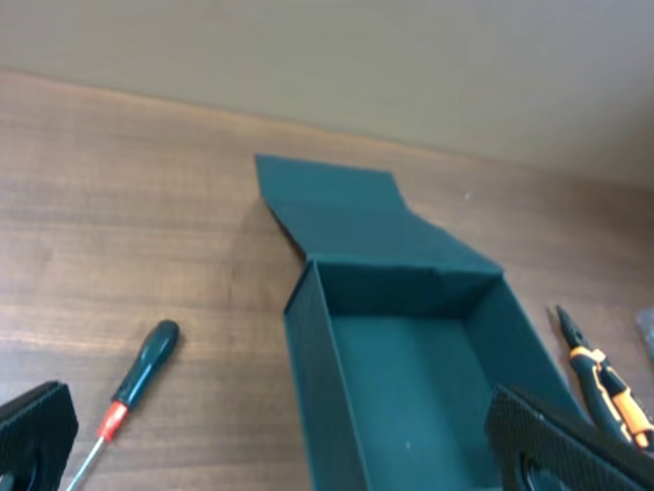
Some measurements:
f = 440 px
Prompt: Can you tell how far pixel 384,56 is from the camera in cm? Format: JSON
Response: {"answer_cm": 60.0}

Prompt: Can you tell how far pixel 311,439 is from the camera in cm? Format: JSON
Response: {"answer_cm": 33.4}

Prompt: Can you tell how far pixel 199,171 is from the camera in cm? Format: JSON
Response: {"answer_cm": 50.5}

Prompt: Can you tell how far pixel 596,123 is from the camera in cm? Format: JSON
Response: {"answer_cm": 75.7}

Prompt: Can you tell how far pixel 15,457 is from the camera in cm? Format: JSON
Response: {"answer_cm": 7.1}

Prompt: Can you tell how far pixel 435,67 is from the camera in cm? Format: JSON
Response: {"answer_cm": 62.7}

Prompt: How far from the camera would you say pixel 203,102 is in cm? Format: JSON
Response: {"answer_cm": 60.0}

